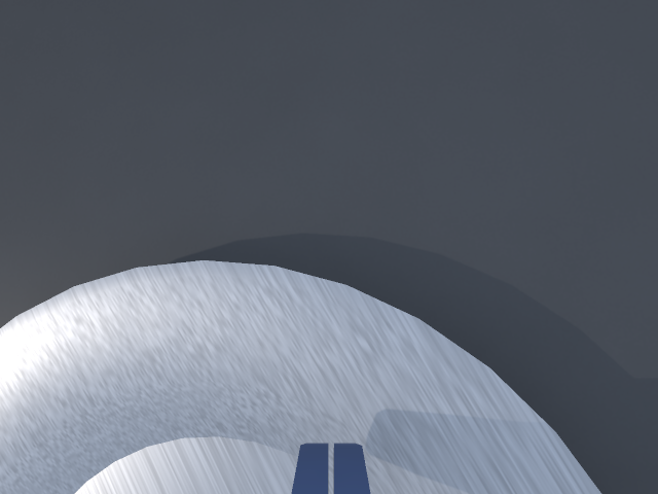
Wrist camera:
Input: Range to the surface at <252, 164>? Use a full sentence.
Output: The surface at <252, 164> lies at roughly 4.9 inches from the camera.
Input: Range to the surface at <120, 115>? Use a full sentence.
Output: The surface at <120, 115> lies at roughly 5.2 inches from the camera.
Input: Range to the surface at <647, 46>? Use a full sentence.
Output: The surface at <647, 46> lies at roughly 4.3 inches from the camera.
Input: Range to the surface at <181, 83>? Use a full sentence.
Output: The surface at <181, 83> lies at roughly 5.1 inches from the camera.
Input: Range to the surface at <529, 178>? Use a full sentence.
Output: The surface at <529, 178> lies at roughly 4.4 inches from the camera.
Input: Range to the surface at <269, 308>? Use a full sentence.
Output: The surface at <269, 308> lies at roughly 4.2 inches from the camera.
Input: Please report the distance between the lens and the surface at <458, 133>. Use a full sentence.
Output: The surface at <458, 133> lies at roughly 4.5 inches from the camera.
